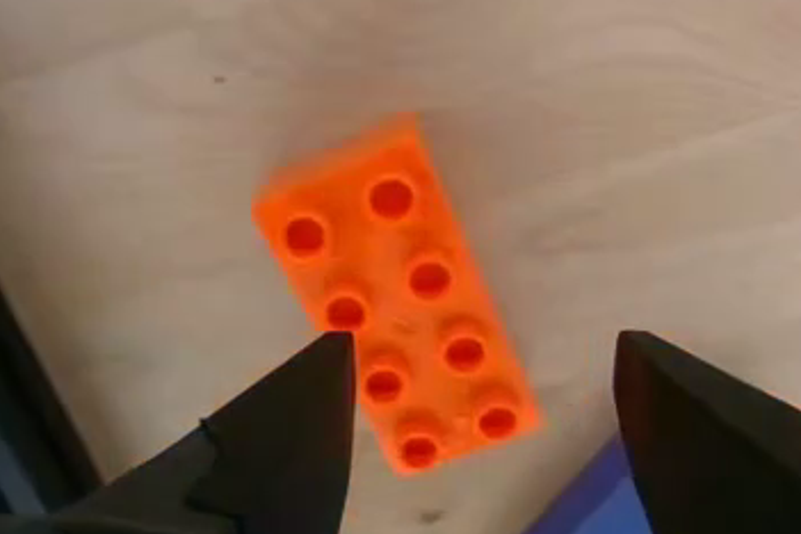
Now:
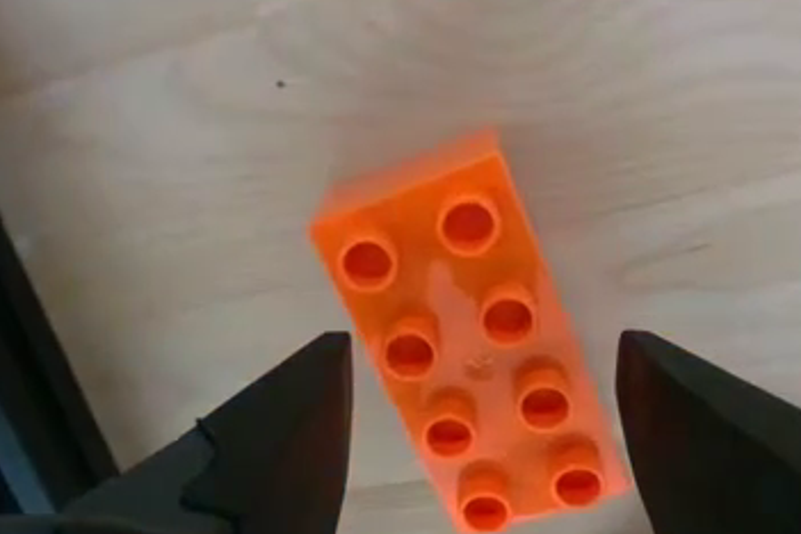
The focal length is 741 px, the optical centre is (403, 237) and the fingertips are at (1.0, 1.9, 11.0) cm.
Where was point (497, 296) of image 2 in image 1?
[419, 261]
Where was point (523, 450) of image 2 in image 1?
[449, 394]
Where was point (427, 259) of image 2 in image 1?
[357, 231]
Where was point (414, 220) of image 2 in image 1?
[344, 197]
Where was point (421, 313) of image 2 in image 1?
[353, 279]
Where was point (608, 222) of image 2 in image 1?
[515, 194]
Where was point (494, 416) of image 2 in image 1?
[422, 366]
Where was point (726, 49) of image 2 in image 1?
[610, 39]
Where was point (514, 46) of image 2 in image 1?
[426, 41]
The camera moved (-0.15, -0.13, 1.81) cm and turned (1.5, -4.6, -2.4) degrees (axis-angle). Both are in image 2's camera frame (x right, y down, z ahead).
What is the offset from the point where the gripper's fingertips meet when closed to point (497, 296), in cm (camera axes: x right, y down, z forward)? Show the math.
Same point in image 1: (419, 261)
Lens distortion: small
With the camera's turn undone = (419, 261) rotated by (-1.5, 4.6, 2.4) degrees = (477, 283)
Parallax in x = 477 - 497 = -20 px
Pixels from centre = 477 - 403 = 74 px
Depth = (focal length · move right - pixels from centre · move ahead) / parallax = (741 · (-0.15) - 74 · 1.81) / (-20) = (-111.15 - 133.94) / (-20) = -245.09 / (-20) = 12.3 cm
Right of the camera = (x - centre x) · depth / focal length = (497 - 403) · 12.3 / 741 = 1.6 cm
Down from the camera = (y - centre y) · depth / focal length = (296 - 237) · 12.3 / 741 = 1.0 cm
From the fingertips = (right, down, depth) - fingertips = (1.6, 1.0, 12.3) - (1.0, 1.9, 11.0) = (0.6, -0.9, 1.3) cm
Between the fingers? maybe
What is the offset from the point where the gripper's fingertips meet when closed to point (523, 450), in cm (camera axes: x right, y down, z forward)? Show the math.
Same point in image 1: (449, 394)
Lens distortion: small
With the camera's turn undone = (449, 394) rotated by (-1.5, 4.6, 2.4) degrees = (502, 419)
Parallax in y = 419 - 450 = -31 px
Pixels from centre = 419 - 237 = 182 px
Depth = (focal length · move down - pixels from centre · move ahead) / parallax = (741 · (-0.13) - 182 · 1.81) / (-31) = (-96.33 - 329.42) / (-31) = -425.75 / (-31) = 13.7 cm
Right of the camera = (x - centre x) · depth / focal length = (523 - 403) · 13.7 / 741 = 2.2 cm
Down from the camera = (y - centre y) · depth / focal length = (450 - 237) · 13.7 / 741 = 3.9 cm
From the fingertips = (right, down, depth) - fingertips = (2.2, 3.9, 13.7) - (1.0, 1.9, 11.0) = (1.2, 2.0, 2.7) cm
Between the fingers? no
